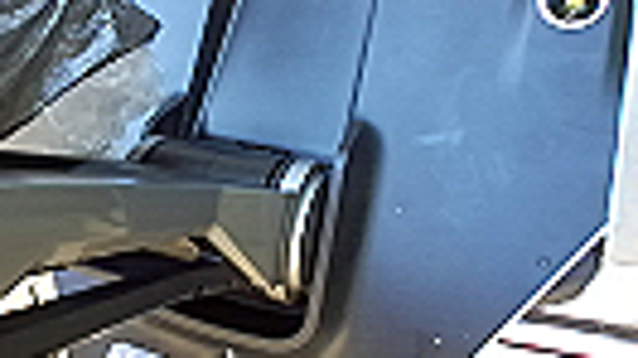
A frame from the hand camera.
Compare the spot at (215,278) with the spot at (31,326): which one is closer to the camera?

The spot at (31,326)

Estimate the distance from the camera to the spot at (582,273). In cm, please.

Roughly 36.8cm

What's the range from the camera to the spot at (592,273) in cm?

Roughly 37.0cm

